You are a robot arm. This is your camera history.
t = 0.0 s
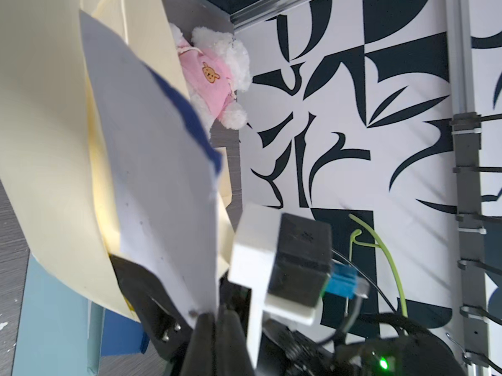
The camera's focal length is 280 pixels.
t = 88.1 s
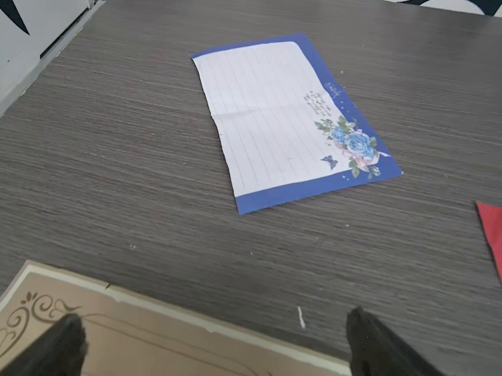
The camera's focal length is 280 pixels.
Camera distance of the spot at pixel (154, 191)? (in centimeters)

17.2

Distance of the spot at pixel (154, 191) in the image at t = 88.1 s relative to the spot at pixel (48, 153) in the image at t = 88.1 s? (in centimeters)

8.2

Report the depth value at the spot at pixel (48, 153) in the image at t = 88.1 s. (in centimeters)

17.5

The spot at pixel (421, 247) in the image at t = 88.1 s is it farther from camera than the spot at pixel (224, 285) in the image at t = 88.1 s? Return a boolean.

true

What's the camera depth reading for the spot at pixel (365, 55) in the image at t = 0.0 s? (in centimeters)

62.8

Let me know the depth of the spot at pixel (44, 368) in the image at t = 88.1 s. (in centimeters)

7.1

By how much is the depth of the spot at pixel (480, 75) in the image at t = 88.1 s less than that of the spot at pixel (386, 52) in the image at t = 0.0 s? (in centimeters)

30.9

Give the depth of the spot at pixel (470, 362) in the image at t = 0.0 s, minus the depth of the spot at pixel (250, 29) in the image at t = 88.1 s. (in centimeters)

27.9

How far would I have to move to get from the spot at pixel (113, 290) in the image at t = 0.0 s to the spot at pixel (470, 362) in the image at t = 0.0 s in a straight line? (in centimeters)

64.4

